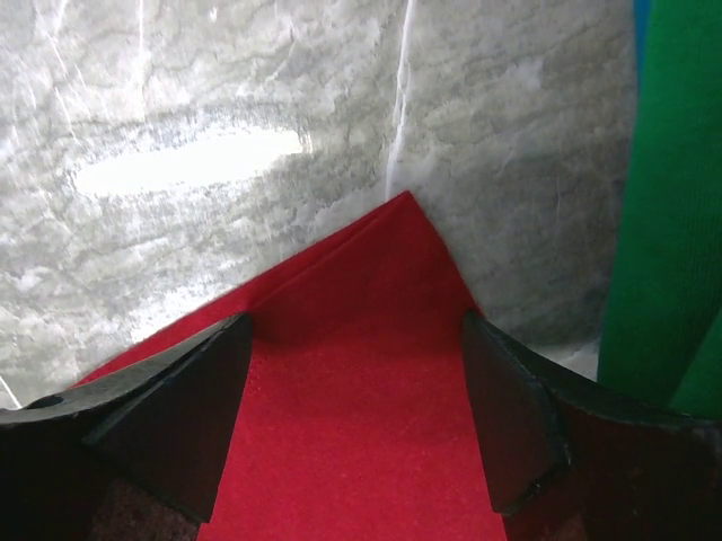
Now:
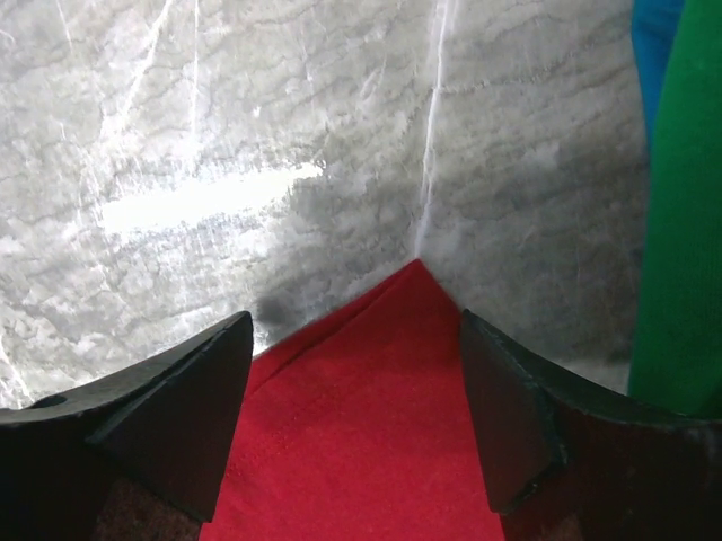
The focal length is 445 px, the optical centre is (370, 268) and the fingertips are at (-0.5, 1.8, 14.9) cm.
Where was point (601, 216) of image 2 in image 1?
[585, 142]
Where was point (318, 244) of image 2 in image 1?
[283, 168]
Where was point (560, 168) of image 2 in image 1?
[543, 87]
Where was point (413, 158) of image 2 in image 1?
[386, 72]
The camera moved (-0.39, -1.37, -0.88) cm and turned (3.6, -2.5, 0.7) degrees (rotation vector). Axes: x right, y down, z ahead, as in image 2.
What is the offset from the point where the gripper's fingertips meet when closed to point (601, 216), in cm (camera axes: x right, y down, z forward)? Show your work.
In image 1: (585, 142)
Lens distortion: small
With the camera's turn undone = (585, 142) rotated by (-3.6, 2.5, -0.7) degrees = (604, 167)
Disparity in y = 167 - 216 = -49 px
Pixels from centre = 167 - 268 = -101 px
Depth = (focal length * move down - pixels from centre * move ahead) / disparity = (445 * (-1.37) - (-101) * (-0.88)) / (-49) = (-609.65 - 88.88) / (-49) = -698.53 / (-49) = 14.3 cm
Right of the camera = (x - centre x) * depth / focal length = (601 - 370) * 14.3 / 445 = 7.4 cm
Down from the camera = (y - centre y) * depth / focal length = (216 - 268) * 14.3 / 445 = -1.7 cm
Offset = (right, down, depth) - fingertips = (7.4, -1.7, 14.3) - (-0.5, 1.8, 14.9) = (7.9, -3.5, -0.6) cm
If I closed now, would that point be between the fingertips? no
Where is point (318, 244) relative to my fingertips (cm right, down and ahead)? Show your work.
In image 1: (283, 168)
Lens distortion: small
With the camera's turn undone = (283, 168) rotated by (-3.6, 2.5, -0.7) degrees = (303, 199)
Disparity in y = 199 - 244 = -45 px
Pixels from centre = 199 - 268 = -69 px
Depth = (focal length * move down - pixels from centre * move ahead) / disparity = (445 * (-1.37) - (-69) * (-0.88)) / (-45) = (-609.65 - 60.72) / (-45) = -670.37 / (-45) = 14.9 cm
Right of the camera = (x - centre x) * depth / focal length = (318 - 370) * 14.9 / 445 = -1.7 cm
Down from the camera = (y - centre y) * depth / focal length = (244 - 268) * 14.9 / 445 = -0.8 cm
Offset = (right, down, depth) - fingertips = (-1.7, -0.8, 14.9) - (-0.5, 1.8, 14.9) = (-1.2, -2.6, 0.0) cm
If I closed now, would that point be between the fingertips? no
